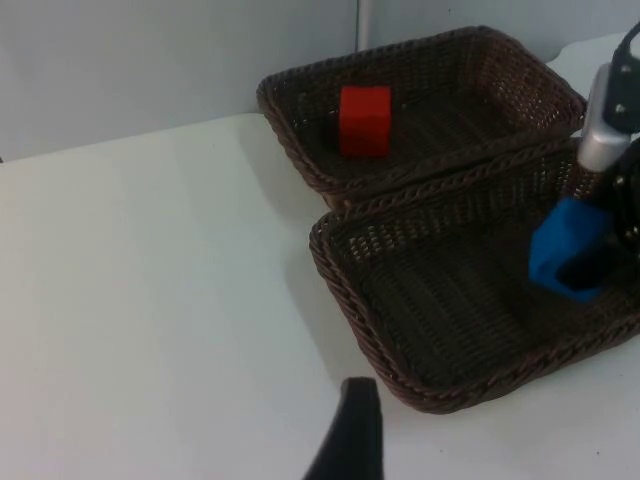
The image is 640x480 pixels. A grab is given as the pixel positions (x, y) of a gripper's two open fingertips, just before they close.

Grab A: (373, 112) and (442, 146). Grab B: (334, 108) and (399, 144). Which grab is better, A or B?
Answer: B

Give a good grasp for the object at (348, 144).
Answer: [[329, 125], [398, 128]]

